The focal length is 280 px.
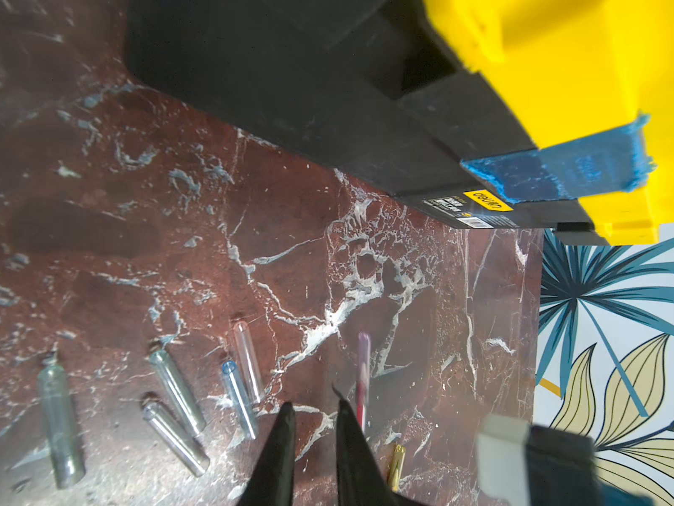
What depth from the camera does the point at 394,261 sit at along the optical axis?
274 mm

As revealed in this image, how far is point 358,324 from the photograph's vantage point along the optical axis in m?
0.242

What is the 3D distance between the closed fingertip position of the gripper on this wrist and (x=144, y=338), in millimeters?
99

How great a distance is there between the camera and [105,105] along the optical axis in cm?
12.3

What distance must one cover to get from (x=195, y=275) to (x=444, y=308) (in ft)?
0.920

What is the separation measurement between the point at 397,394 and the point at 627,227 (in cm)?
21.2

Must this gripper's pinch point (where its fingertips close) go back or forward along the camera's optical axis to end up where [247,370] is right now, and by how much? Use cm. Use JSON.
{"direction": "forward", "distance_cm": 7.1}

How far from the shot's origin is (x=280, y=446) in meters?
0.072

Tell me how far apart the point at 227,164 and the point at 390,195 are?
0.146m

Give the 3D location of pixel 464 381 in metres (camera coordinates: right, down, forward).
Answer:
(0.161, 0.154, 0.377)

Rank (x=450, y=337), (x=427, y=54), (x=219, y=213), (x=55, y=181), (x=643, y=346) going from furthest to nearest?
(x=643, y=346)
(x=450, y=337)
(x=219, y=213)
(x=55, y=181)
(x=427, y=54)

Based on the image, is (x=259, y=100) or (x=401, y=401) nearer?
(x=259, y=100)

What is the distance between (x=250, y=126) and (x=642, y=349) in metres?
0.723

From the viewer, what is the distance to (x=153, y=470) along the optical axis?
0.139 m

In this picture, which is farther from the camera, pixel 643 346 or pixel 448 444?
pixel 643 346

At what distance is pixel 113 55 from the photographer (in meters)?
0.125

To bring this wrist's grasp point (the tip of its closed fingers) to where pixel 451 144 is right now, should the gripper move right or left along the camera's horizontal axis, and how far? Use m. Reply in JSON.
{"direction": "right", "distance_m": 0.055}

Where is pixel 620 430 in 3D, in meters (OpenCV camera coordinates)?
(0.496, 0.292, 0.539)

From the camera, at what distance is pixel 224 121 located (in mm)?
158

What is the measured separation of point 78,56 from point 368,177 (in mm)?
175

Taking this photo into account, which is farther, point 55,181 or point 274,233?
point 274,233

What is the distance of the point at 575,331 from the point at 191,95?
0.746 metres

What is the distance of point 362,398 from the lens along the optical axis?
24.6 cm

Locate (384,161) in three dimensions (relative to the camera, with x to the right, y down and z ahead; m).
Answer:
(0.030, -0.055, 0.184)

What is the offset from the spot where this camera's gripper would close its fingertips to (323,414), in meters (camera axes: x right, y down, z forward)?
(-0.003, 0.066, 0.123)

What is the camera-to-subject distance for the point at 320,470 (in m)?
0.217

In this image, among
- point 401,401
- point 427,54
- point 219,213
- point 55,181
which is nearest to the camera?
point 427,54
